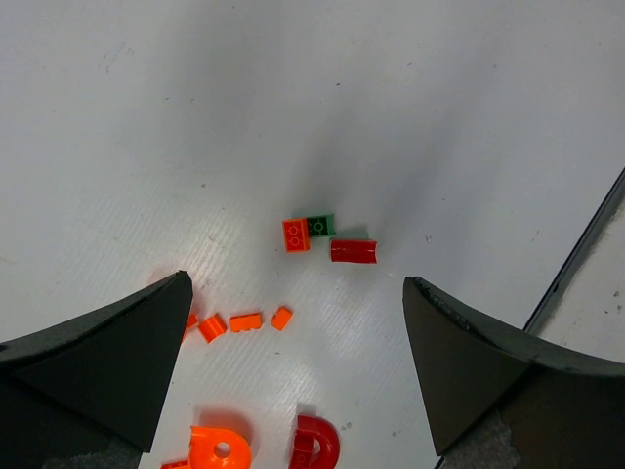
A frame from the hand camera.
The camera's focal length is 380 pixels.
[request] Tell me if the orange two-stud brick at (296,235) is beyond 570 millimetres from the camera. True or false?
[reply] False
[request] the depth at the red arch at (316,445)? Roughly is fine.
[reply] 303 millimetres
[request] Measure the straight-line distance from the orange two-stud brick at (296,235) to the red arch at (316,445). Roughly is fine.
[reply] 169 millimetres
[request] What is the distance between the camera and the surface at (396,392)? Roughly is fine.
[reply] 310 millimetres
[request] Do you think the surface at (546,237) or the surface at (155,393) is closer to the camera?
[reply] The surface at (155,393)
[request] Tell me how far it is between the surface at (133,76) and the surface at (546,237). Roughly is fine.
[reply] 348 millimetres
